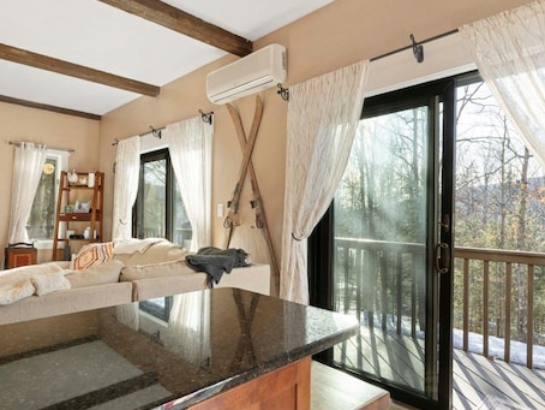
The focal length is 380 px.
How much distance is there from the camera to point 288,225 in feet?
9.43

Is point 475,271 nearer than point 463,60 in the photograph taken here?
No

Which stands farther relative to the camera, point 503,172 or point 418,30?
point 503,172

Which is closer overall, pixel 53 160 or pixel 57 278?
pixel 57 278

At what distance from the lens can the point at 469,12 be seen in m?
2.07

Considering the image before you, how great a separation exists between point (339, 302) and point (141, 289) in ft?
4.85

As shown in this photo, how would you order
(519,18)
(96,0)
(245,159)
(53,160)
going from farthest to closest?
(53,160) → (245,159) → (96,0) → (519,18)

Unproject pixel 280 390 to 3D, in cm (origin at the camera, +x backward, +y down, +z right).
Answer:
(-81, 40, 2)

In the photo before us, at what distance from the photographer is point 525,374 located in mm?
2877

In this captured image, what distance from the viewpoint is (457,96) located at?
2.29 m

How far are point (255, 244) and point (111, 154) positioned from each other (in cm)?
338

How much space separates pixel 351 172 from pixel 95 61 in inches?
113

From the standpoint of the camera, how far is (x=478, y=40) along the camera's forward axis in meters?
1.94

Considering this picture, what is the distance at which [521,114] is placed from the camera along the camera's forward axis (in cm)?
181

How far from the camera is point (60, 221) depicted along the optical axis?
5587mm

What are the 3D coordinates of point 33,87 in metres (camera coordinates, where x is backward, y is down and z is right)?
(-4.77, -1.43, -2.92)

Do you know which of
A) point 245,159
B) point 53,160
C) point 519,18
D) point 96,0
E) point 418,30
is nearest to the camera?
point 519,18

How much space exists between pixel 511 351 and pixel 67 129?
617cm

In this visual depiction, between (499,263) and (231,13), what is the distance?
2.97 m

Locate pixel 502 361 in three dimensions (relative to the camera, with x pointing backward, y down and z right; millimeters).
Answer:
(-3109, 1318, 1939)

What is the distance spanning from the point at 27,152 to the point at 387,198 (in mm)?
4974

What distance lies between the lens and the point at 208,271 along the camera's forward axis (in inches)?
97.6

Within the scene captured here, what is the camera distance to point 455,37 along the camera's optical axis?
2.10 meters
